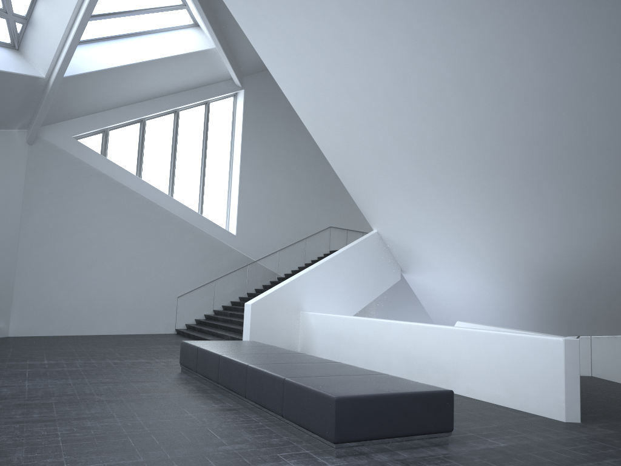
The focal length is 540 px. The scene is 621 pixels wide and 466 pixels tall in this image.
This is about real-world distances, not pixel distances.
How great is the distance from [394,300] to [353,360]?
13.6 m

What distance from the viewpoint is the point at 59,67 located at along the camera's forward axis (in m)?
14.0

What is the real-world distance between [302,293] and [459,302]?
559 cm

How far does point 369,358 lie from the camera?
443 inches

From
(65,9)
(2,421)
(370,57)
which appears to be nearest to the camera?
(2,421)

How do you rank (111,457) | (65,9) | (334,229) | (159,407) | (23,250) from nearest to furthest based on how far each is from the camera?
(111,457) → (159,407) → (65,9) → (23,250) → (334,229)

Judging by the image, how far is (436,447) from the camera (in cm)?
560

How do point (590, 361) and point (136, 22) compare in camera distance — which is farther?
point (136, 22)

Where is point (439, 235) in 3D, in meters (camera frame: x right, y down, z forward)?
(3.38, 0.06, 14.09)

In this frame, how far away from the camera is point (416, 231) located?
15.1 meters

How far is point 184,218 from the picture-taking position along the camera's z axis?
1928cm

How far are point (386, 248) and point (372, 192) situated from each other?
329 centimetres

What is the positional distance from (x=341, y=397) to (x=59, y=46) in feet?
41.2

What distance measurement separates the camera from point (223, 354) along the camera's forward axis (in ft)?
27.0

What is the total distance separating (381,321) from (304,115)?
6.36m

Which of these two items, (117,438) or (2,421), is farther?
(2,421)

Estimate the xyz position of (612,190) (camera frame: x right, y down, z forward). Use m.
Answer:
(4.52, -0.64, 8.05)

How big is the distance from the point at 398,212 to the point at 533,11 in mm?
8641

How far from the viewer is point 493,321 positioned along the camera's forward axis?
16.0 meters

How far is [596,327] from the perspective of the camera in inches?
460

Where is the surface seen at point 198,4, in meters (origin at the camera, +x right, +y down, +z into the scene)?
(-3.18, -6.49, 15.30)

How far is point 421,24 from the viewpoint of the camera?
833cm

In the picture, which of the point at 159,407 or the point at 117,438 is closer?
the point at 117,438
